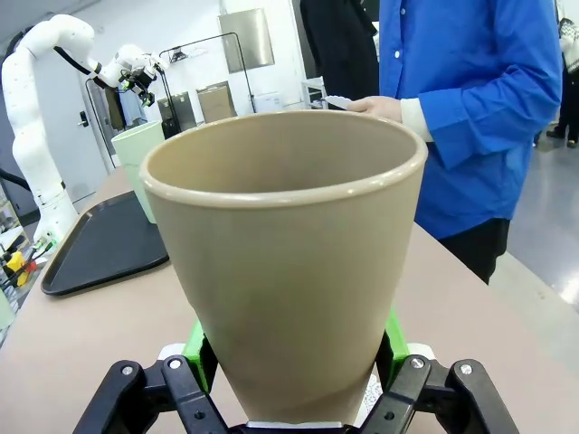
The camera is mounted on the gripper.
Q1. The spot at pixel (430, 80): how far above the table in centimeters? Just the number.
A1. 14.5

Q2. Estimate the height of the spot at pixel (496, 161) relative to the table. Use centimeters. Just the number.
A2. 1.6

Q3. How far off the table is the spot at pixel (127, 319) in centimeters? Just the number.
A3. 0.0

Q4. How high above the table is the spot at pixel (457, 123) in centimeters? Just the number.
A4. 9.1

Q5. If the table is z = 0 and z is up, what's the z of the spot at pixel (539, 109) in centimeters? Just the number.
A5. 11.9

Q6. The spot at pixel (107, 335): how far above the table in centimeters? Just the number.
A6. 0.0

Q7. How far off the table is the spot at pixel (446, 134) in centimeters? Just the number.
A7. 7.3

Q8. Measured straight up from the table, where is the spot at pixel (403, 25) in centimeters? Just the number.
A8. 24.2

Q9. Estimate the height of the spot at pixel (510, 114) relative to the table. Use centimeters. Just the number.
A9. 10.9

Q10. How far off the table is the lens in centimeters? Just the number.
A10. 22.1

